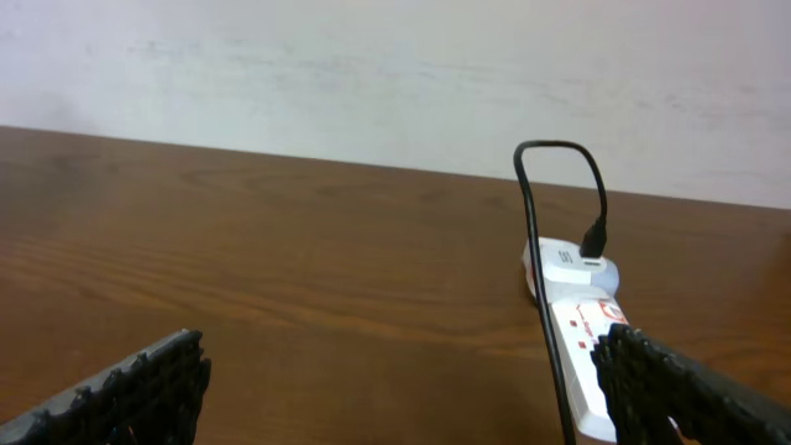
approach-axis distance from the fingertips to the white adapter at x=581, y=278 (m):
0.200
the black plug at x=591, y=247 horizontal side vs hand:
right
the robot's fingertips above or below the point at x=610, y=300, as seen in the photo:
below
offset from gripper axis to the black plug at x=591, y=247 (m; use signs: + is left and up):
-0.164, -0.087
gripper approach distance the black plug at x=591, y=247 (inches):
8.7
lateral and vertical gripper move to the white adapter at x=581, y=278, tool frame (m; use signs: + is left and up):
-0.150, -0.103
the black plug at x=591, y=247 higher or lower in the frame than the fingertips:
higher
